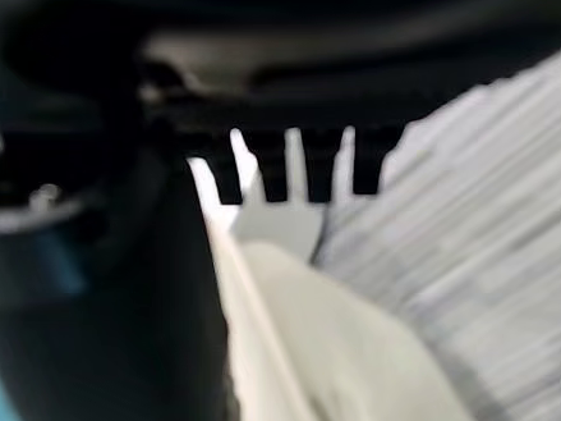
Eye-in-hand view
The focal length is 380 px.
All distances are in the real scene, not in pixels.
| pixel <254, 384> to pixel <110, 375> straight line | 227 millimeters. |
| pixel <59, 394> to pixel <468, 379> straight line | 676 millimeters. |
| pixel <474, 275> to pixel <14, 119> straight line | 728 millimeters. |
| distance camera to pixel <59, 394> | 84 millimeters. |
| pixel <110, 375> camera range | 85 millimeters. |
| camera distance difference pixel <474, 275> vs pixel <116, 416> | 575 millimeters. |
